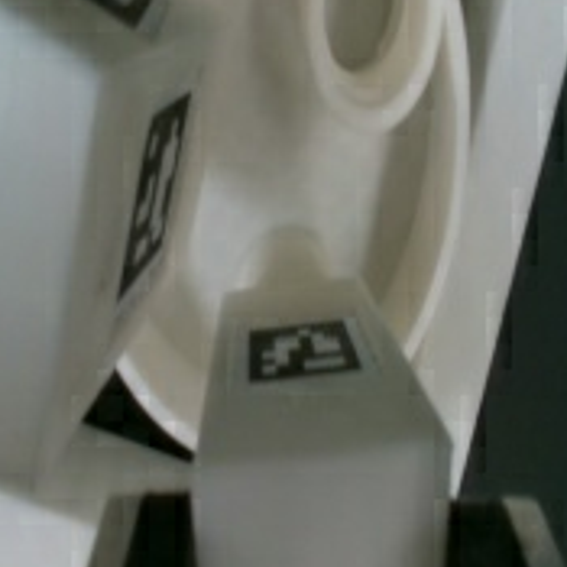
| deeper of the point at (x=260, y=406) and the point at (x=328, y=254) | point at (x=328, y=254) |
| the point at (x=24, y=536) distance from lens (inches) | 6 |
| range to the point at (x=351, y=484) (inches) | 3 |
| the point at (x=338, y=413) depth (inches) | 3 |
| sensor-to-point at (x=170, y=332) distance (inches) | 6 |
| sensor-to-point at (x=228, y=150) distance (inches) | 6 |
